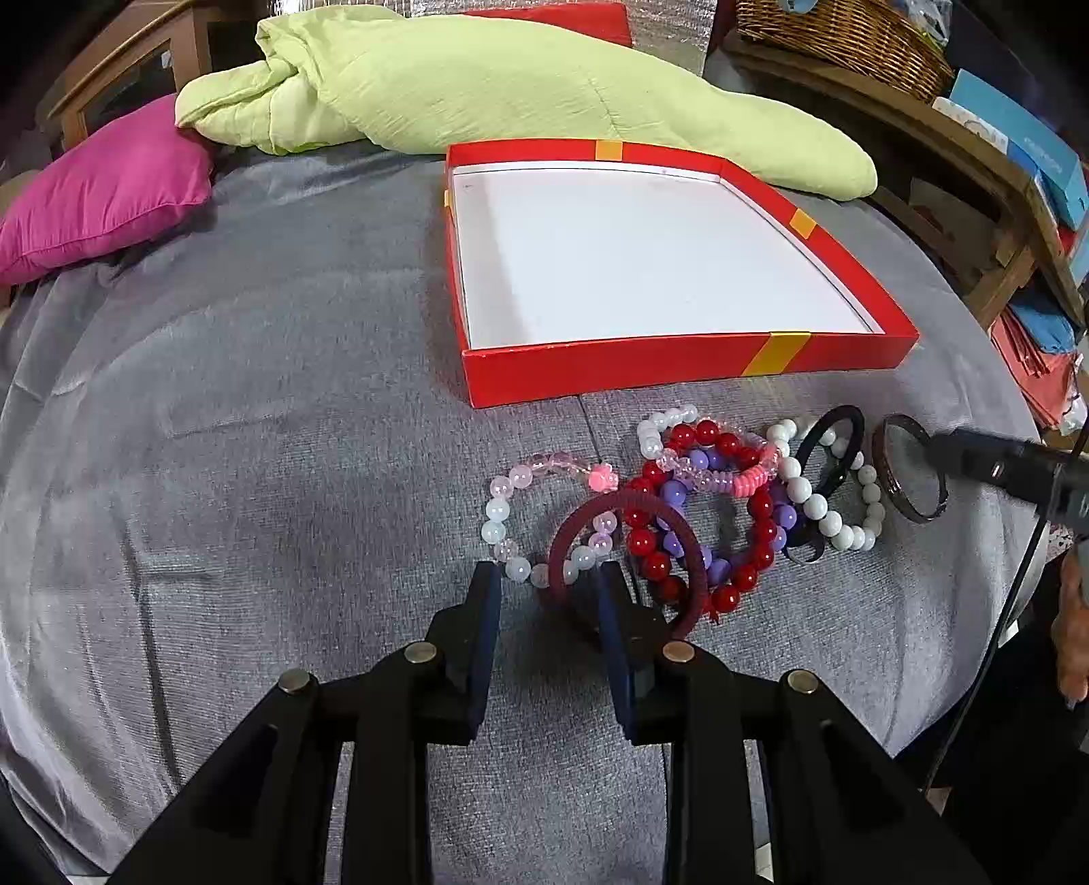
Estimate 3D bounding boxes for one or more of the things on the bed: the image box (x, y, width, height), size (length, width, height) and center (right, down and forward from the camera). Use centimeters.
1. pink white bead bracelet: [636, 404, 147, 94]; [4.7, 3.7, 2.6]; [5.7, 0.2, 14.2] cm

